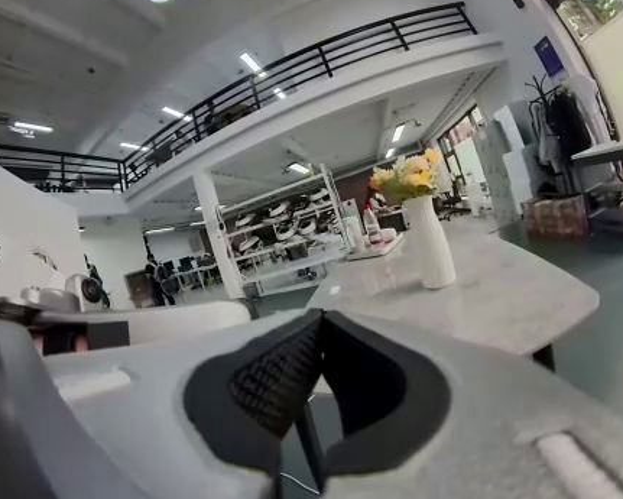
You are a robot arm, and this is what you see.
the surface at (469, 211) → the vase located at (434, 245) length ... 21.9 ft
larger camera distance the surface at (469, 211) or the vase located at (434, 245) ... The surface at (469, 211)
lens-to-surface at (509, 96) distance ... 7.2 ft
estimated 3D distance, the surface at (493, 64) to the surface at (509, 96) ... 2.0 ft
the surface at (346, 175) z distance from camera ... 24.1 ft
